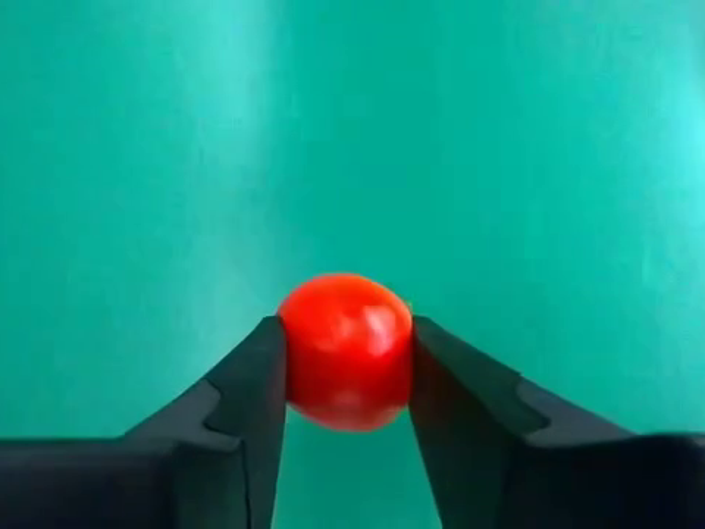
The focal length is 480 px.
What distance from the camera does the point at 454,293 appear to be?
0.566 ft

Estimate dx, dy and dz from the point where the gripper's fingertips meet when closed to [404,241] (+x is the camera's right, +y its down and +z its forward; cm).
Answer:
(1.8, -2.6, 6.7)

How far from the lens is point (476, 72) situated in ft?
0.669

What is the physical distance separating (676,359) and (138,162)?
20.6 cm

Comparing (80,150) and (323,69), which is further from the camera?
(323,69)

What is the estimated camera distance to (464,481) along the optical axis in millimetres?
81

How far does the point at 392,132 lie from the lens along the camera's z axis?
191 millimetres

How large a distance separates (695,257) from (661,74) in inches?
3.22

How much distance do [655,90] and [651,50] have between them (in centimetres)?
2.1

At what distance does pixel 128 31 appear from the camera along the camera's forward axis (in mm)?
198

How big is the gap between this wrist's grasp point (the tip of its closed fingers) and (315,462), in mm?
62

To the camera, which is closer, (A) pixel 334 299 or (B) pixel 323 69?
(A) pixel 334 299

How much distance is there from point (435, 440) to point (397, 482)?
2.70 inches

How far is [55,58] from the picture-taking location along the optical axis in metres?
0.191

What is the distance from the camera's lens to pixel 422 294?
0.562ft

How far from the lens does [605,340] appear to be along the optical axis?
172 millimetres

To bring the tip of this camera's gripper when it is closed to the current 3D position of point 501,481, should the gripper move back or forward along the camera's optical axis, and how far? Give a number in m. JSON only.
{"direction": "back", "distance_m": 0.041}

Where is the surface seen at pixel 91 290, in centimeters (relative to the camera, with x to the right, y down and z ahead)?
(-9.3, 0.9, 16.2)

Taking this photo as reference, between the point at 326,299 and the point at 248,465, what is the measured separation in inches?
1.64

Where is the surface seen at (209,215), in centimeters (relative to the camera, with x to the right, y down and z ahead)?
(-5.3, -1.8, 17.4)

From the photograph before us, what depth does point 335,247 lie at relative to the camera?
0.571ft

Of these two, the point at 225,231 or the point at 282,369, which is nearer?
the point at 282,369

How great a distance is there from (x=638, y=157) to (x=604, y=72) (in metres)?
0.041

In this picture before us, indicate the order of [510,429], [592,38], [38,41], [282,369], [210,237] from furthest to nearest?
[592,38]
[38,41]
[210,237]
[282,369]
[510,429]

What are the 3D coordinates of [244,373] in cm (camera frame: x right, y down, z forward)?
(-1.7, 1.7, 7.5)

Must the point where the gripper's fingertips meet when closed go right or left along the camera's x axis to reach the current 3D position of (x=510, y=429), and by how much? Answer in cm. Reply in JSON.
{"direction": "right", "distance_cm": 2.0}

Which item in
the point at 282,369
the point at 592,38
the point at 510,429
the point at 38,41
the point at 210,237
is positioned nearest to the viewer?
the point at 510,429
